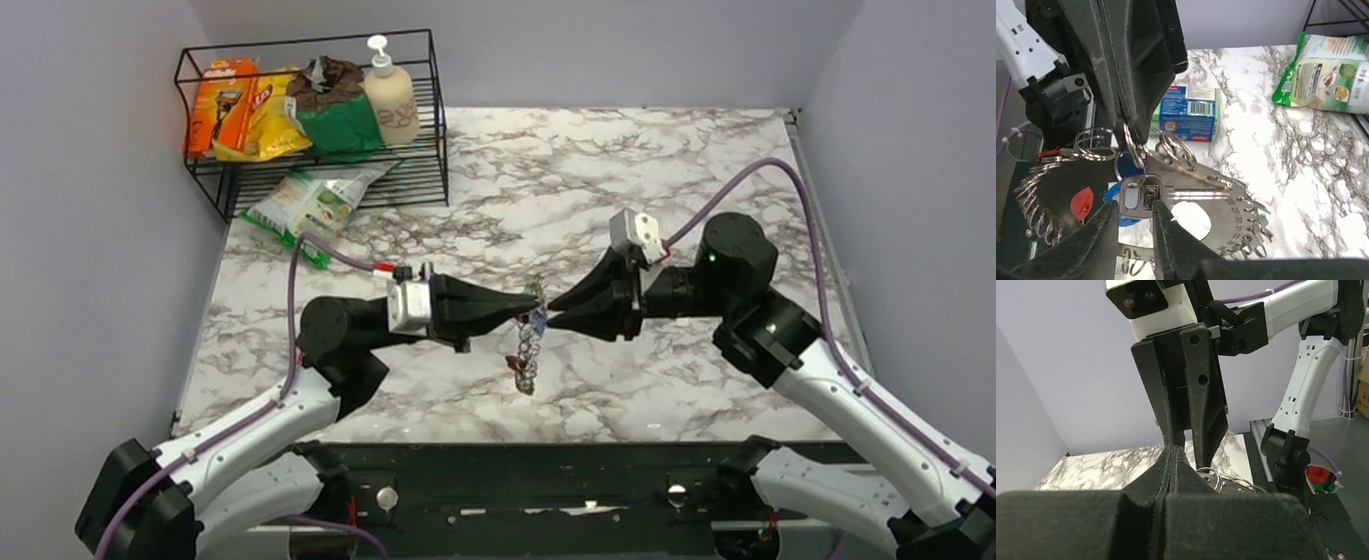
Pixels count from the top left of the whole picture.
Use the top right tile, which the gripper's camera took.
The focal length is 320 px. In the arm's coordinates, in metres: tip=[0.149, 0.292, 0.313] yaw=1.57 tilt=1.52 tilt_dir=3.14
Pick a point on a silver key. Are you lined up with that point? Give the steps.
Silver key: at (1169, 193)
Spot straight below the gripper: (1135, 214)
Offset right in the image: about 0.017 m
Offset up in the image: about 0.010 m
Image right, in the arm's axes = (cos(yaw), sin(yaw)) = (cos(1.57), sin(1.57)) = (0.001, 1.000)
Image up, in the arm's axes = (-sin(yaw), cos(yaw)) = (-1.000, 0.001)
Move = offset right * image right + offset up * image up = 0.017 * (0.001, 1.000) + 0.010 * (-1.000, 0.001) = (-0.010, 0.017) m
New position = tip + move = (0.149, 0.292) + (-0.010, 0.017) = (0.139, 0.309) m
Length of the move = sqrt((-0.010)^2 + 0.017^2) = 0.01972 m
Lined up (within 0.02 m)? 0.01972 < 0.02, so yes
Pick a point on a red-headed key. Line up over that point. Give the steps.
Red-headed key: at (1081, 205)
Spot straight below the gripper: (1135, 214)
Offset right in the image: about -0.031 m
Offset up in the image: about 0.016 m
Image right, in the arm's axes = (cos(yaw), sin(yaw)) = (cos(1.57), sin(1.57)) = (0.001, 1.000)
Image up, in the arm's axes = (-sin(yaw), cos(yaw)) = (-1.000, 0.001)
Move = offset right * image right + offset up * image up = -0.031 * (0.001, 1.000) + 0.016 * (-1.000, 0.001) = (-0.016, -0.031) m
New position = tip + move = (0.149, 0.292) + (-0.016, -0.031) = (0.133, 0.261) m
Length of the move = sqrt((-0.016)^2 + (-0.031)^2) = 0.035 m
Already lined up (within 0.02 m)? 0.035 >= 0.02, so no
